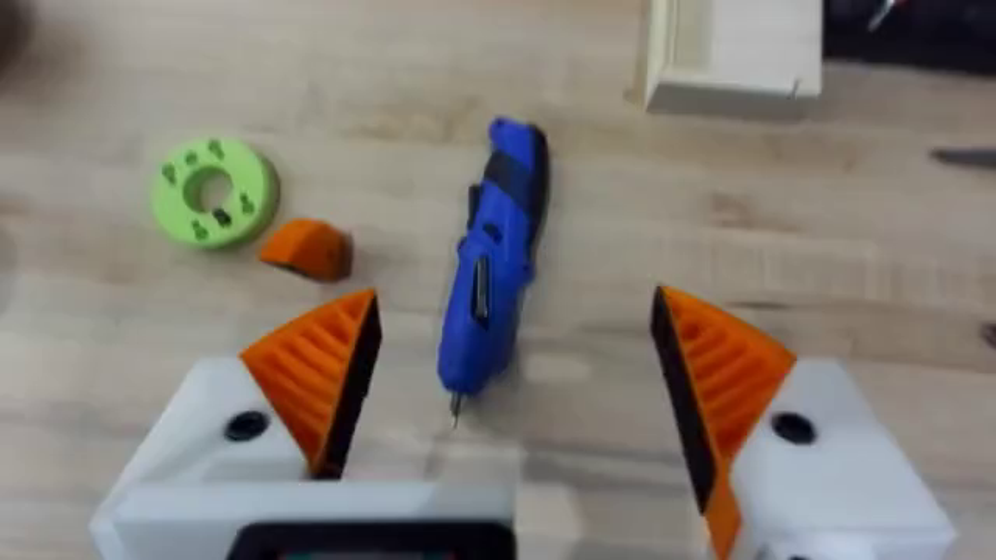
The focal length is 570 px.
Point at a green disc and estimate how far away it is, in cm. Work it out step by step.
Pixel: (209, 227)
Endpoints: (153, 193), (277, 193)
Span in the image = 277 - 153 = 124 px
True span ≈ 9.1 cm
Distance = focal length * true span / span in the image = 570 * 9.1 / 124 = 41.8 cm
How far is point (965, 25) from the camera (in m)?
0.392
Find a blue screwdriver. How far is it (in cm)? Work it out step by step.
Pixel: (495, 249)
Endpoints: (469, 395), (522, 123)
Span in the image = sqrt((522 - 469)^2 + (395 - 123)^2) = 277 px
True span ≈ 19.5 cm
Distance = focal length * true span / span in the image = 570 * 19.5 / 277 = 40.1 cm
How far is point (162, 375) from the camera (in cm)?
42.2
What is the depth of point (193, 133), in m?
0.453
